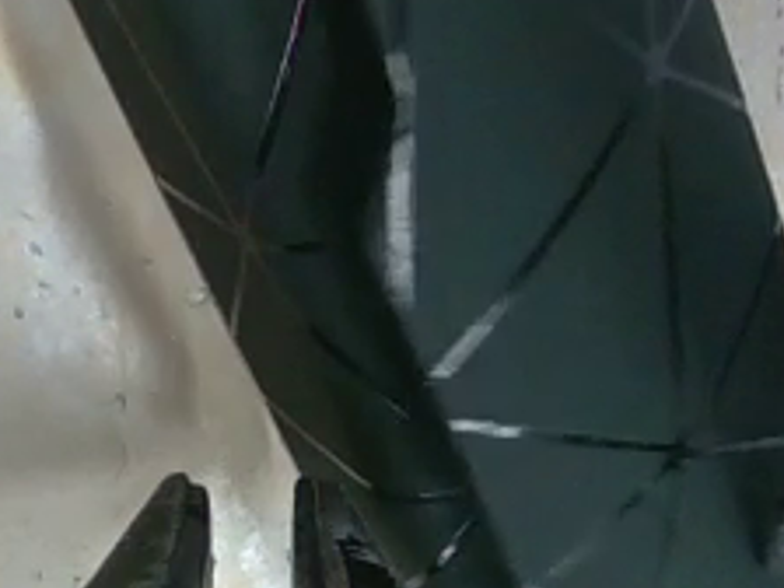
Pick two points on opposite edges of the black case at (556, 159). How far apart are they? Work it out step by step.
True size ≈ 5.6 cm
Endpoints: (209, 273), (745, 98)
Size in pixels = √((745 − 209)² + (273 − 98)²) = 564 px
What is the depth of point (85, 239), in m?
0.149
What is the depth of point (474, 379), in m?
0.125
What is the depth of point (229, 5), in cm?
11.8
